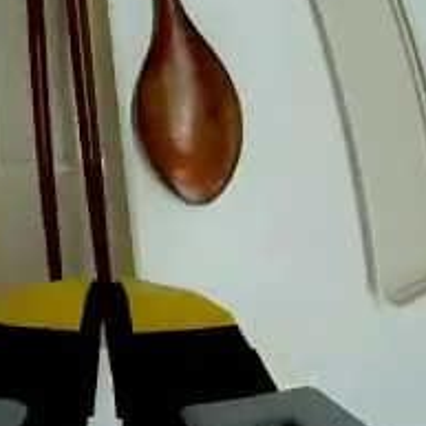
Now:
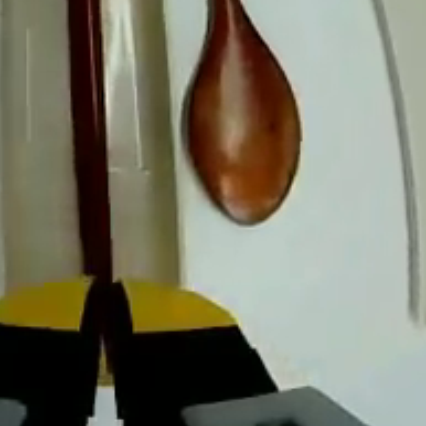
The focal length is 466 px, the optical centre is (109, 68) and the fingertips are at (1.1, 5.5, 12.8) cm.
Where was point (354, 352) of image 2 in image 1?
[315, 328]
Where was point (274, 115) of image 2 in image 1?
[216, 105]
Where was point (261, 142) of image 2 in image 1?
[205, 130]
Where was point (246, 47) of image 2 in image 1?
[188, 45]
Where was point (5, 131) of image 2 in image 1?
out of view
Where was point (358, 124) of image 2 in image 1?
[298, 112]
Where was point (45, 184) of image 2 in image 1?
[10, 182]
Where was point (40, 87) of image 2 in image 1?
[4, 89]
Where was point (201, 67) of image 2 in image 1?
[148, 65]
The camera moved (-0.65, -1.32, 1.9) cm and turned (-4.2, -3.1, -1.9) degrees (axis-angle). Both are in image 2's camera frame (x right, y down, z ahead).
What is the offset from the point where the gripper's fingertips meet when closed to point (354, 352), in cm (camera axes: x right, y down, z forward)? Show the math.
Match in image 1: (315, 328)
Lens distortion: too large to triangulate
Estimated depth ~ 13.7 cm
Right of the camera ~ 9.4 cm
Down from the camera ~ 11.0 cm
From the fingertips = (right, down, depth) - fingertips = (9.4, 11.0, 13.7) - (1.1, 5.5, 12.8) = (8.3, 5.5, 0.9) cm
Would closing now pinch that exact spot? no
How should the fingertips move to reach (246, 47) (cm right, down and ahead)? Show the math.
Match in image 1: (188, 45)
Lens distortion: small
Without the rotation = (188, 45) rotated by (4.2, 3.1, 1.9) degrees = (216, 13)
Shift in y = 13 - 47 = -34 px
Pixels from centre = 13 - 68 = -55 px
Depth = (focal length * move down - pixels from centre * move ahead) / shift = (466 * (-1.32) - (-55) * 1.9) / (-34) = (-615.12 - (-104.5)) / (-34) = -510.62 / (-34) = 15.0 cm
Right of the camera = (x - centre x) * depth / focal length = (246 - 109) * 15.0 / 466 = 4.4 cm
Down from the camera = (y - centre y) * depth / focal length = (47 - 68) * 15.0 / 466 = -0.7 cm
From the fingertips = (right, down, depth) - fingertips = (4.4, -0.7, 15.0) - (1.1, 5.5, 12.8) = (3.3, -6.2, 2.2) cm
Would closing now pinch that exact spot? no
